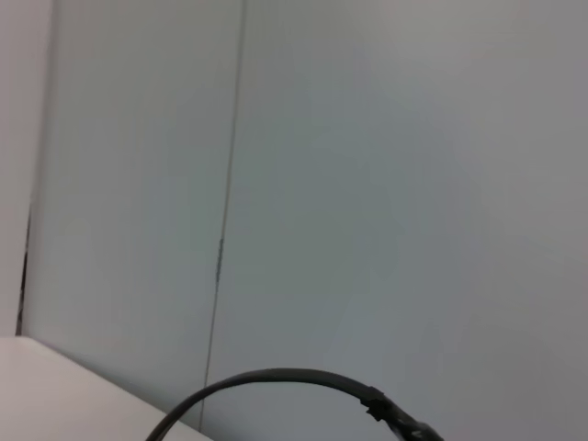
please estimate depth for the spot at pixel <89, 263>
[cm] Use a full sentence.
From the lens, the spot at pixel <89, 263> is about 74.3 cm away.
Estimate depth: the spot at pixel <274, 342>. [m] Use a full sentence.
The camera is separated from the spot at pixel <274, 342> by 0.544 m.
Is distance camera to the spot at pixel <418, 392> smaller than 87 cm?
yes
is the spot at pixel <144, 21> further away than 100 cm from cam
no
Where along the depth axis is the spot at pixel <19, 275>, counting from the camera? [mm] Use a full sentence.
The camera is separated from the spot at pixel <19, 275> by 821 mm.
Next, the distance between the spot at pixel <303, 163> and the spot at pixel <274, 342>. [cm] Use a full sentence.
Measured point to point, the spot at pixel <303, 163> and the spot at pixel <274, 342> are 17.6 cm apart.
